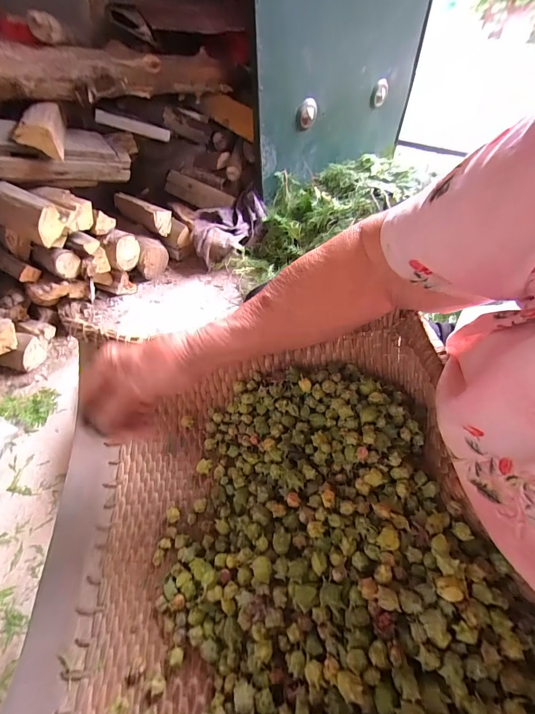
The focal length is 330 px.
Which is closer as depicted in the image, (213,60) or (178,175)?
(213,60)

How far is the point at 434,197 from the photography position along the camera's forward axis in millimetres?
241

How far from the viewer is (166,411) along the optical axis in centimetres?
41.8

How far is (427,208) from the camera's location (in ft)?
0.800

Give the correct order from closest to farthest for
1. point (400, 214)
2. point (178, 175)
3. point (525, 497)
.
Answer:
1. point (525, 497)
2. point (400, 214)
3. point (178, 175)

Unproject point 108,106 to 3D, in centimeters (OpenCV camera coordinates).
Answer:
(-50.6, -79.7, 106.2)

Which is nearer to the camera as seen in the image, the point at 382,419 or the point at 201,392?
the point at 382,419

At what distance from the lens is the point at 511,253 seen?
20.6 centimetres

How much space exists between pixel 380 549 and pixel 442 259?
22.5 centimetres

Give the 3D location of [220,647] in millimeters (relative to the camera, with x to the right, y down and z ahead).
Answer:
(-40, 244, 280)

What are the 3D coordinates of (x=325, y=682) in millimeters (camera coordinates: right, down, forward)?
(40, 226, 232)

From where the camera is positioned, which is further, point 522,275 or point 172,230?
point 172,230

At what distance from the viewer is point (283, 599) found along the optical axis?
0.267 m

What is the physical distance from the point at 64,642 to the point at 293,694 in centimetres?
20.6

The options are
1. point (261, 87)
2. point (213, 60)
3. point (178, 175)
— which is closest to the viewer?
point (261, 87)

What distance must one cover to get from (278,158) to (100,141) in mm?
563

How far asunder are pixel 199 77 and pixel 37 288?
83.5 centimetres

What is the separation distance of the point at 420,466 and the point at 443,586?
0.106m

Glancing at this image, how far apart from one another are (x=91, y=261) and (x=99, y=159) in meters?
0.298

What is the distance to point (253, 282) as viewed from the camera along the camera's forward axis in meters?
1.083

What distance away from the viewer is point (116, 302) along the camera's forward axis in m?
1.049

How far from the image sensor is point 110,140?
101.6 centimetres

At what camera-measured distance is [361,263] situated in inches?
11.38
